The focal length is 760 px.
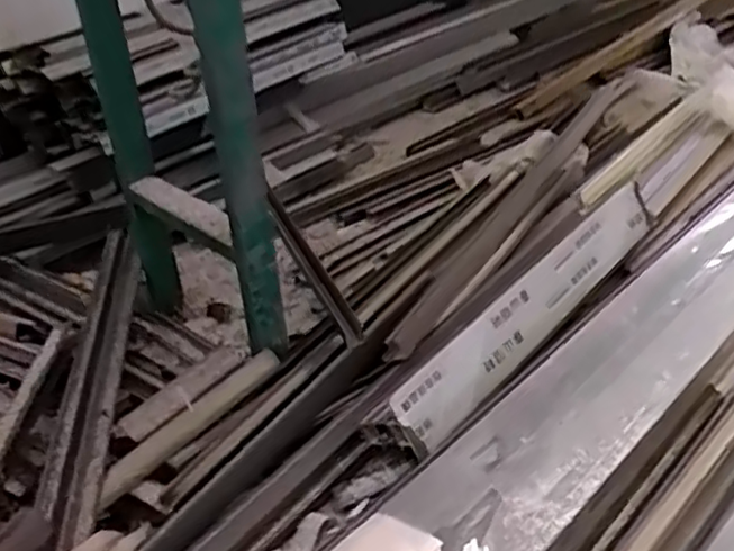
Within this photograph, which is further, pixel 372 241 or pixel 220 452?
pixel 372 241

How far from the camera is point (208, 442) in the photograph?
0.737m

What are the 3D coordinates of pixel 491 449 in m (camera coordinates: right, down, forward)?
(0.109, 0.151, 0.658)

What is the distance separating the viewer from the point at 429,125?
1485mm

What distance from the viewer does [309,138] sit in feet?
4.150

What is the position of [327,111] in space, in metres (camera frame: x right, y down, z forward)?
(-0.070, -0.292, 1.350)

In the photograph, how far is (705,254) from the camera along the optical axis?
0.910 m

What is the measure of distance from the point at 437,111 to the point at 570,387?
898 mm

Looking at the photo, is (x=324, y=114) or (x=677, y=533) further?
(x=324, y=114)

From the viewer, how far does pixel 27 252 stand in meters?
1.028

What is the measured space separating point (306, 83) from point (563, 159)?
1.561ft

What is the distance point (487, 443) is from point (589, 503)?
0.098 meters

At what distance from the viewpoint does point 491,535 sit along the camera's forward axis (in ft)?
1.905

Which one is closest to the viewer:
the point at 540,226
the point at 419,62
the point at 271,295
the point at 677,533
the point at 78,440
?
the point at 677,533

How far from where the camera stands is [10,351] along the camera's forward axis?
0.862m

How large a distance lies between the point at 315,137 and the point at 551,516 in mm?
837

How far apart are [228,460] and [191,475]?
4.0cm

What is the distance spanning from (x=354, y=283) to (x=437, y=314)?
0.150 m

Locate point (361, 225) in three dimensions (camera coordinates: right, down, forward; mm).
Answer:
(-8, -74, 1111)

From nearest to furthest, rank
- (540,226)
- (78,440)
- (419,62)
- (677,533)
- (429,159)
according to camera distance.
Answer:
(677,533) < (78,440) < (540,226) < (429,159) < (419,62)

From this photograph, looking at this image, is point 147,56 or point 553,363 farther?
point 147,56

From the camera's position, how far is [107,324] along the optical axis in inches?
32.52

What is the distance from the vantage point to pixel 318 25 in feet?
4.224
